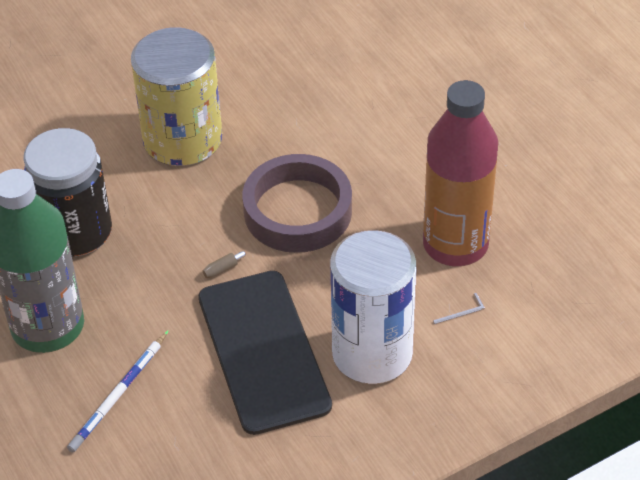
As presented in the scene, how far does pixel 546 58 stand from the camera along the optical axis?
1548mm

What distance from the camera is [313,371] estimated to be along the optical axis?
4.258 feet

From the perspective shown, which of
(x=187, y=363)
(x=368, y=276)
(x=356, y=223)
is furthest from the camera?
(x=356, y=223)

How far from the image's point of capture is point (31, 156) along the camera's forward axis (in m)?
1.33

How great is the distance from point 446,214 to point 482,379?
0.463 feet

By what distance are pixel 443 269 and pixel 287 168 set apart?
17.3 cm

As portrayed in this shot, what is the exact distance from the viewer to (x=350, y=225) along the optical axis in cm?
141.2

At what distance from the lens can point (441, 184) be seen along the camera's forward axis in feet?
4.29

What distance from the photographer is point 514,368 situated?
130.6 centimetres

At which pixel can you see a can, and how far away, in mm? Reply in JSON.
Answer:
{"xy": [372, 306], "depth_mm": 1217}

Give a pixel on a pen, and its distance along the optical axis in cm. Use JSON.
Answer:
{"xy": [115, 394], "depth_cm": 128.8}

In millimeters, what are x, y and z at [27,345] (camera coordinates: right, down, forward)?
(-243, 88, 1322)

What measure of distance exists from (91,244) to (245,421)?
0.23 meters

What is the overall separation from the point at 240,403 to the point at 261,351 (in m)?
0.05

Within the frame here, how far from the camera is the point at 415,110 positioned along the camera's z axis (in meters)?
1.50

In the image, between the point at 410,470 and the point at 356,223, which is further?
the point at 356,223

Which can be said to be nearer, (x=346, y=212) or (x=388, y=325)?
(x=388, y=325)

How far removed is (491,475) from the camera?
2.19m

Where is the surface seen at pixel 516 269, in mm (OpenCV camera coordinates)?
(169, 25, 1375)
